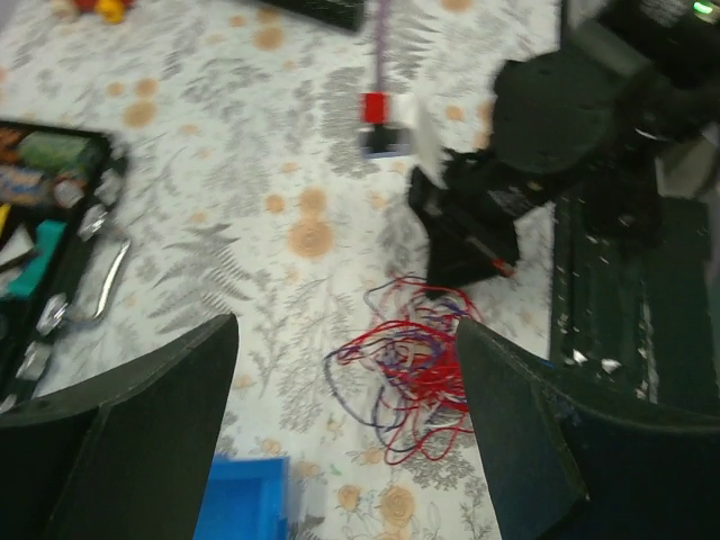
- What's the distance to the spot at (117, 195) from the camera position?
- Around 46.7 cm.
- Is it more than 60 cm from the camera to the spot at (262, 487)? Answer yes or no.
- no
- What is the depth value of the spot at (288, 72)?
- Estimated at 52.1 cm.
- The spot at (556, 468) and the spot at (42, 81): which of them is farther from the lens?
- It would be the spot at (42, 81).
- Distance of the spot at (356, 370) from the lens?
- Approximately 39.6 cm.
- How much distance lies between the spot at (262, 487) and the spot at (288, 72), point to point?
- Somewhere around 44.3 cm.
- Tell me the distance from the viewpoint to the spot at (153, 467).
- 8.8 cm from the camera.
